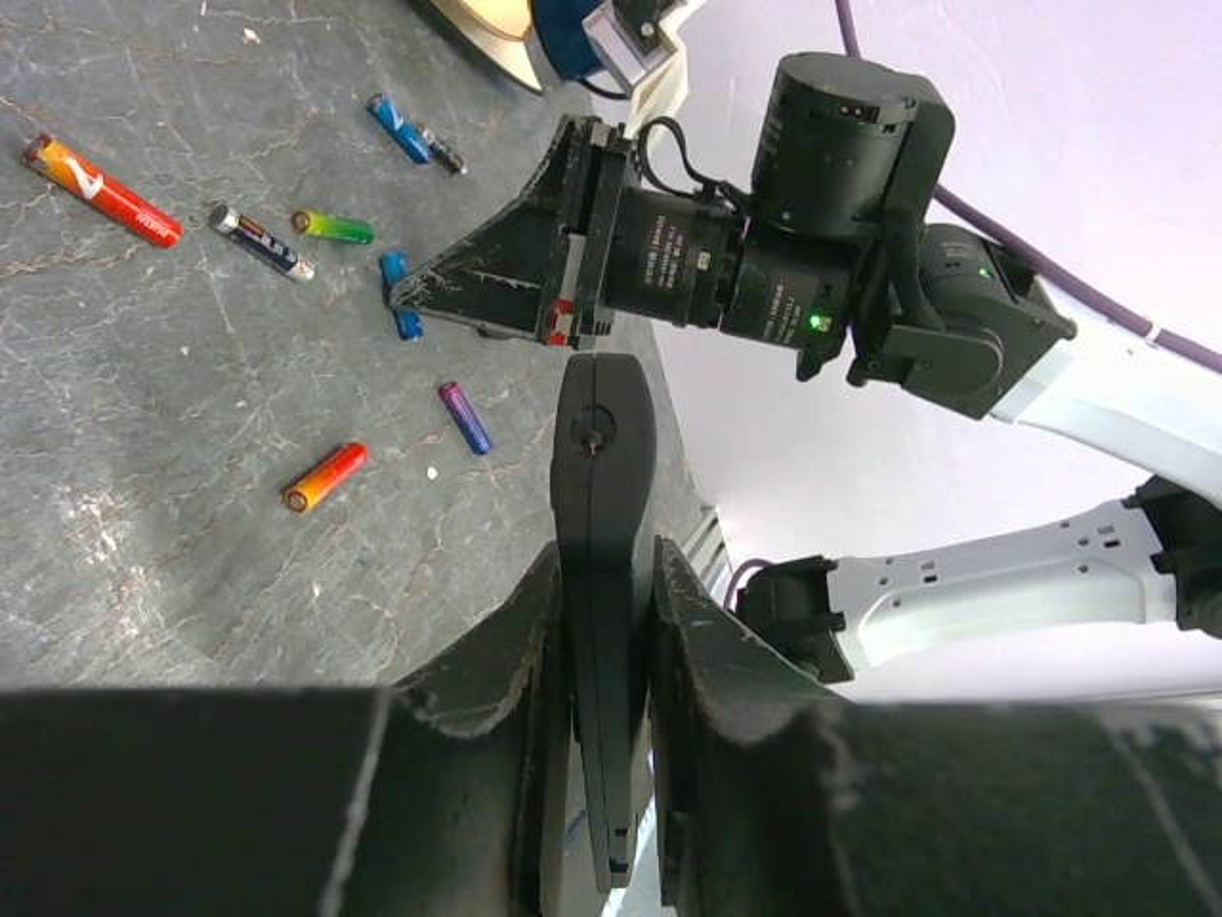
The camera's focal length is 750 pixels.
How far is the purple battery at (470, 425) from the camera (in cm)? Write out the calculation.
True span: about 4.4 cm
Edge pixels: (446, 385), (487, 454)
Span in the image = sqrt((487 - 446)^2 + (454 - 385)^2) = 80 px
Depth = focal length * true span / span in the image = 750 * 4.4 / 80 = 41.3 cm
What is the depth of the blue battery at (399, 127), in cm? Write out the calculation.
True span: about 4.3 cm
Edge pixels: (373, 98), (429, 161)
Span in the image = sqrt((429 - 373)^2 + (161 - 98)^2) = 84 px
Depth = focal length * true span / span in the image = 750 * 4.3 / 84 = 38.4 cm
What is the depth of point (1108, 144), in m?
0.681
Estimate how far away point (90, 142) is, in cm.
23.4
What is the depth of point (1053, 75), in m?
0.683
